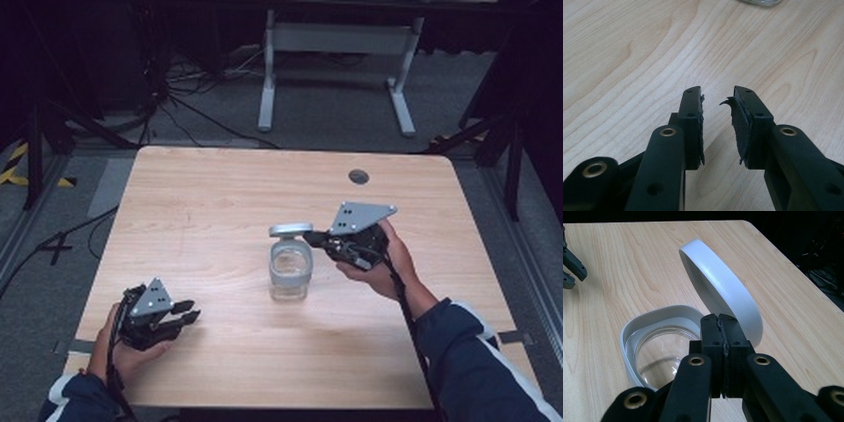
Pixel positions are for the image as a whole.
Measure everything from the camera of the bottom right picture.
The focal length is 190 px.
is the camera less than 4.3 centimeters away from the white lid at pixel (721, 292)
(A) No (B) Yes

A

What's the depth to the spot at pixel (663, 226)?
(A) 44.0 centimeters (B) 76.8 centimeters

A

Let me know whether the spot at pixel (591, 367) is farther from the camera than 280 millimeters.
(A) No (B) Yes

A

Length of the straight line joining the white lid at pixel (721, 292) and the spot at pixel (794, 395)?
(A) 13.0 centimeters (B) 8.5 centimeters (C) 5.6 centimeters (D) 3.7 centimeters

C

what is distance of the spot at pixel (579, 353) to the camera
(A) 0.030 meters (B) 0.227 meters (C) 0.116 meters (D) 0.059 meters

B

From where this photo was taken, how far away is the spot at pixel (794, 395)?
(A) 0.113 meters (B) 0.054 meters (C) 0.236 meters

B

